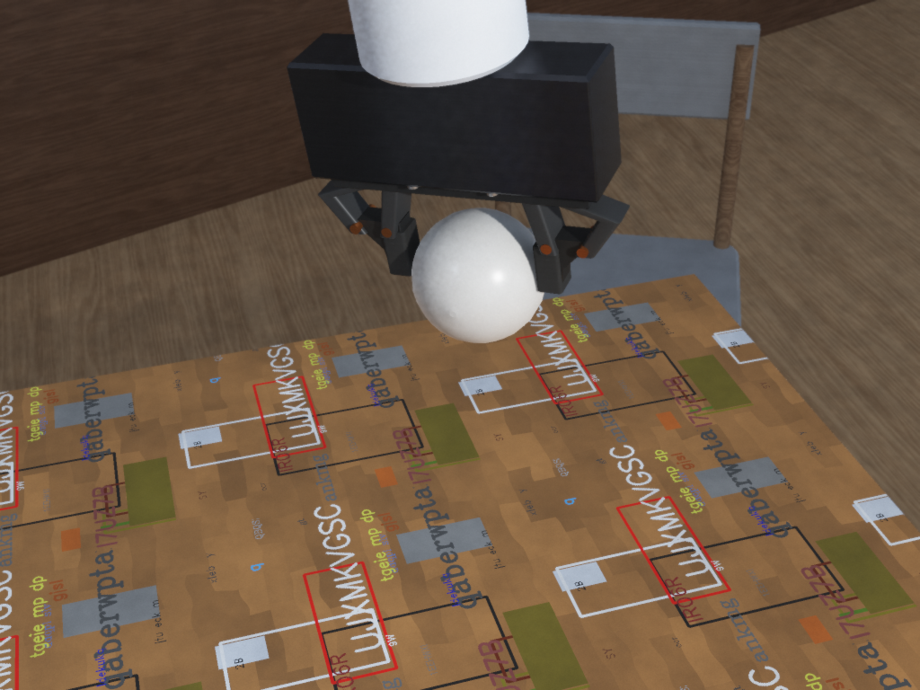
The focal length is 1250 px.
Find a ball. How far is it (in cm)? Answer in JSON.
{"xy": [476, 276], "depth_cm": 49.8}
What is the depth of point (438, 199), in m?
3.292
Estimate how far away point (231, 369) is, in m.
1.036
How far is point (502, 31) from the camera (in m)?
0.439
